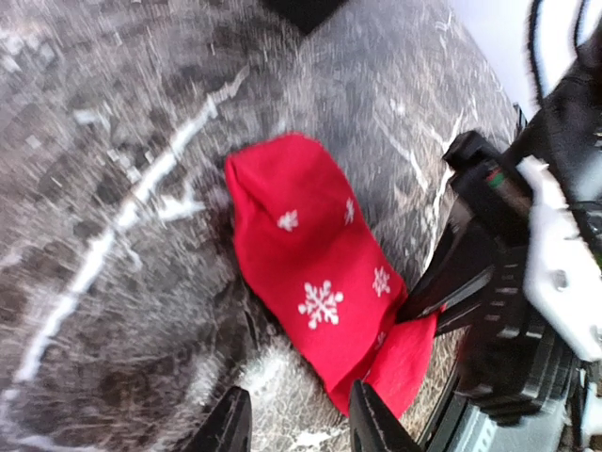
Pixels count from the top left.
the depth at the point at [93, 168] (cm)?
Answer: 10.8 cm.
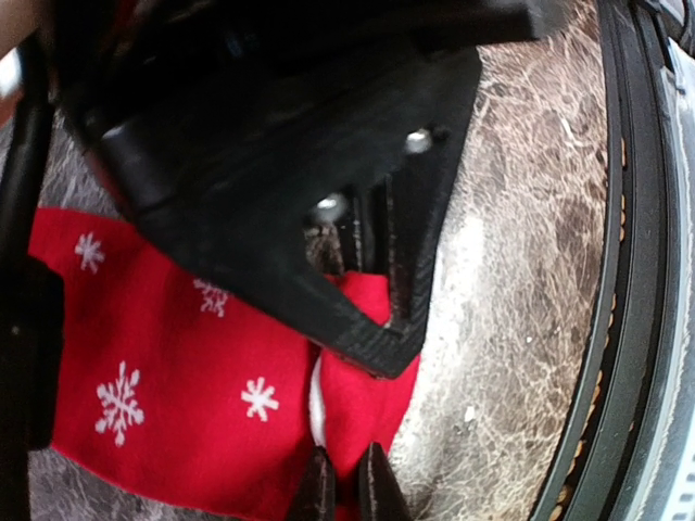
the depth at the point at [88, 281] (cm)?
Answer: 10.2 cm.
